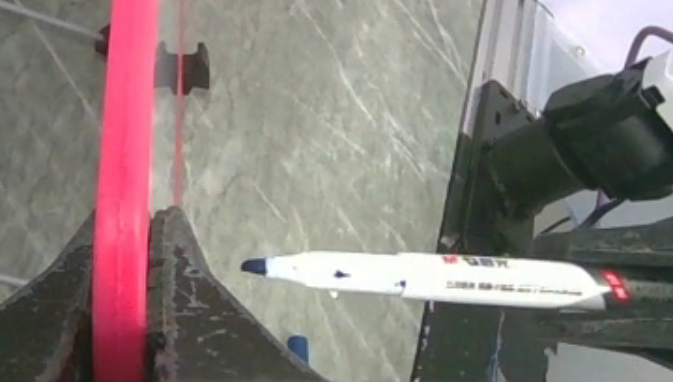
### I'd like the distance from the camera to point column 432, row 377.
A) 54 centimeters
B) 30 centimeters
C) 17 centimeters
A)

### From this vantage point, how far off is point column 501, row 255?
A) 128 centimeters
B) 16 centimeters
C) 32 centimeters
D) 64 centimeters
D)

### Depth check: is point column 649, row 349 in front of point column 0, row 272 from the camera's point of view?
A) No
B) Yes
B)

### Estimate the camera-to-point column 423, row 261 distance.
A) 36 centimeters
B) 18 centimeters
B)

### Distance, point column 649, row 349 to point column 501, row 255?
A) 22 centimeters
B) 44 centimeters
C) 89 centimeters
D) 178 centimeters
B)

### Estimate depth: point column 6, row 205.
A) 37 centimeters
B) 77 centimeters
A)

